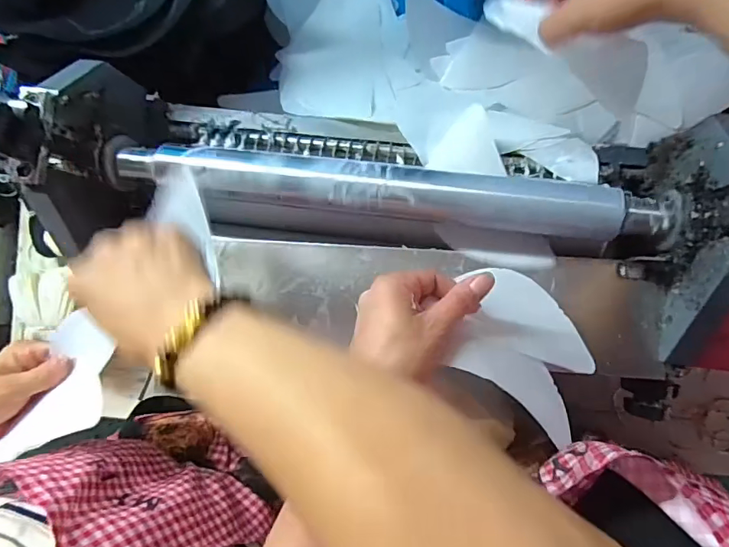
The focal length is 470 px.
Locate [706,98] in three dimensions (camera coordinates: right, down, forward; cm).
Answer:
(38.7, -19.8, 51.4)

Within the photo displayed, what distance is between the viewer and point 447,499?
0.489 ft

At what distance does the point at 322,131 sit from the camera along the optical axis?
1.591 ft

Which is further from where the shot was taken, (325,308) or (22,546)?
(325,308)

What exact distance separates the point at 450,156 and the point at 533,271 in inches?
4.97

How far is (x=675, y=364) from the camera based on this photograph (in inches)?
14.67

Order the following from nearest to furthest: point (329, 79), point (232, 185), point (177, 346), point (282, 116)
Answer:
1. point (177, 346)
2. point (232, 185)
3. point (282, 116)
4. point (329, 79)

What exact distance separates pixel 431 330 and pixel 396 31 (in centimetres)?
42.7

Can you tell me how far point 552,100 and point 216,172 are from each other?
0.380 m

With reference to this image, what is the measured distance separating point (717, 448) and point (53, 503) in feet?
2.188

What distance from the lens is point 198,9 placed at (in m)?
0.515

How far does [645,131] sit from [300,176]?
0.432 meters

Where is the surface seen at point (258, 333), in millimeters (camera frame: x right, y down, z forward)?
(-47, 27, 218)

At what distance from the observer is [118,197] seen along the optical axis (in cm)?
45.2

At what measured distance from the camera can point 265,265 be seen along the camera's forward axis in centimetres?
44.1

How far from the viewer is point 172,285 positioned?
26.6 centimetres

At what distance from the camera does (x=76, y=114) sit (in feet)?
1.330

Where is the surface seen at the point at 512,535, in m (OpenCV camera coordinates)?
(0.045, 0.080, 0.139)

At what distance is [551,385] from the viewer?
35.9cm

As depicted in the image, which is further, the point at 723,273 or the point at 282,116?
the point at 282,116

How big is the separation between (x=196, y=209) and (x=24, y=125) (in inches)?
4.78

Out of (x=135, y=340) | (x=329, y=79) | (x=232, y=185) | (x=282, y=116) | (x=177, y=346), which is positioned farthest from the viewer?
(x=329, y=79)

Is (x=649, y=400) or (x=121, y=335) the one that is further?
(x=649, y=400)
